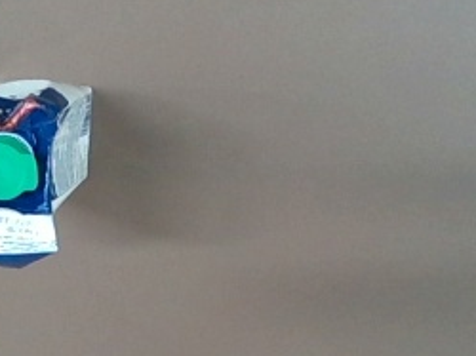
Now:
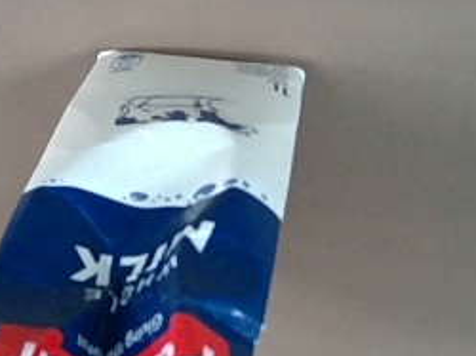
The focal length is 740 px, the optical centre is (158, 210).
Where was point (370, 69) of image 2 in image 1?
[144, 73]
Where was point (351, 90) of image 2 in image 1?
[135, 84]
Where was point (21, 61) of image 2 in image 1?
out of view
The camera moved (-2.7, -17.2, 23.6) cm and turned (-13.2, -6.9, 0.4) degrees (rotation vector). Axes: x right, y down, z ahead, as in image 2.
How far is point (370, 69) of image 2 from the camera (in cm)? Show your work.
Same point in image 1: (144, 73)
Lens distortion: small
Without the rotation = (144, 73) rotated by (13.2, 6.9, -0.4) degrees = (234, -116)
Shift in y = -116 − 69 = -185 px
Pixels from centre = -116 − 210 = -326 px
Depth = (focal length × move down − pixels from centre × move ahead) ÷ shift = (740 × (-17.2) − (-326) × 23.6) ÷ (-185) = (-12728 − (-7693.6)) ÷ (-185) = -5034.4 ÷ (-185) = 27.2 cm
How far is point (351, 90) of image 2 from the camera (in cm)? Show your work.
Same point in image 1: (135, 84)
Lens distortion: small
Without the rotation = (135, 84) rotated by (13.2, 6.9, -0.4) degrees = (225, -103)
Shift in y = -103 − 90 = -193 px
Pixels from centre = -103 − 210 = -313 px
Depth = (focal length × move down − pixels from centre × move ahead) ÷ shift = (740 × (-17.2) − (-313) × 23.6) ÷ (-193) = (-12728 − (-7386.8)) ÷ (-193) = -5341.2 ÷ (-193) = 27.7 cm
